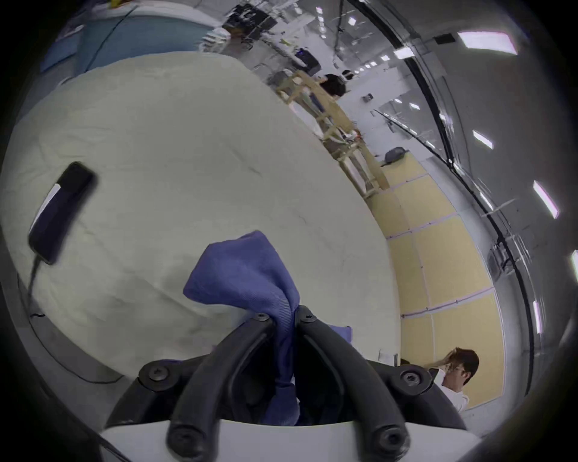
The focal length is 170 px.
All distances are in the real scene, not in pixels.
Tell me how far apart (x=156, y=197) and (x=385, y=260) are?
1.347 metres

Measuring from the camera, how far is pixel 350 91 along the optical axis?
14.799ft

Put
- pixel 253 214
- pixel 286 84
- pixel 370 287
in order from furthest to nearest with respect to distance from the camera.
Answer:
pixel 286 84 → pixel 370 287 → pixel 253 214

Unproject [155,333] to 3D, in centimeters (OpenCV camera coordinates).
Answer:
(-17.5, 13.4, 15.4)

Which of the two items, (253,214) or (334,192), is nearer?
(253,214)

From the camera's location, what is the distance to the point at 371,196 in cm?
255.5

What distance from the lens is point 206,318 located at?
215mm

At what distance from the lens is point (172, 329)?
0.568 feet

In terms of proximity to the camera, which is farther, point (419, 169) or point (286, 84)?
point (419, 169)

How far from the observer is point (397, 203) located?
214.6 cm

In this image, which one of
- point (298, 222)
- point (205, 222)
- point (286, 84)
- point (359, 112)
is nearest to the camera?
point (205, 222)

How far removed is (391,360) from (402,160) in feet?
10.654

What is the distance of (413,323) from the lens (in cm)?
112.2

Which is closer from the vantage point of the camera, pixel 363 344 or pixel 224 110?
pixel 224 110

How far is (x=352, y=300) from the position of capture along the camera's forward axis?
0.551 m

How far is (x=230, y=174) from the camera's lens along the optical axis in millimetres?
343

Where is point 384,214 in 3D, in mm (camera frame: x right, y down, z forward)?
(1360, -252, 2205)

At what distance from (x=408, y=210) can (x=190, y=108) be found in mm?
2462

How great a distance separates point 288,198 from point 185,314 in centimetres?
37.6

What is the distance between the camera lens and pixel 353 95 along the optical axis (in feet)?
14.967

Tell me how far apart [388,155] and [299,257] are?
347.0 centimetres

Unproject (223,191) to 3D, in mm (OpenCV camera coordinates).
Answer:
(-128, -80, 317)

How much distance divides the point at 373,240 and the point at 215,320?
3.393 feet
